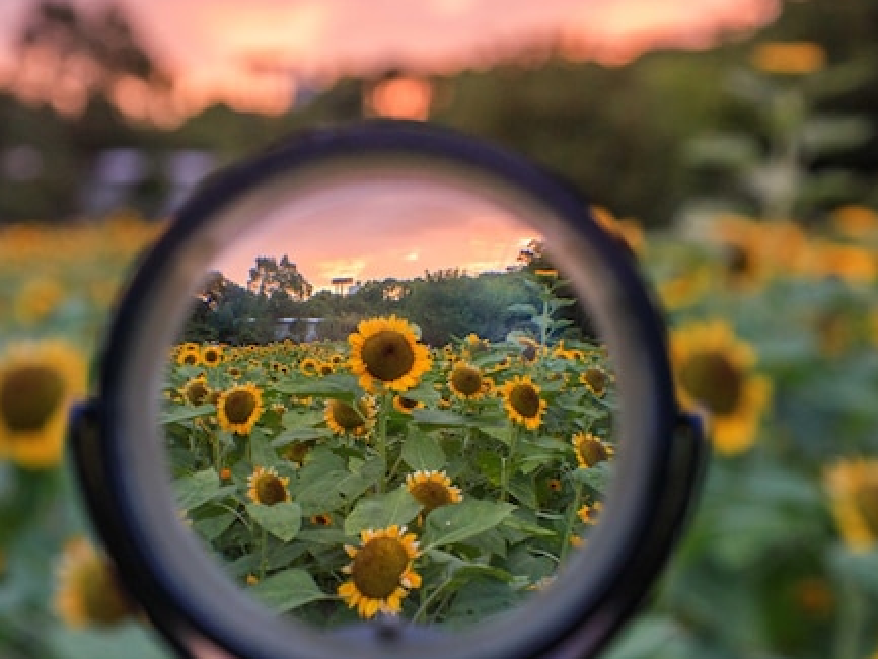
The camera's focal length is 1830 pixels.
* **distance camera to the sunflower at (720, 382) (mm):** 2027
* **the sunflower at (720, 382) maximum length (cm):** 14.8
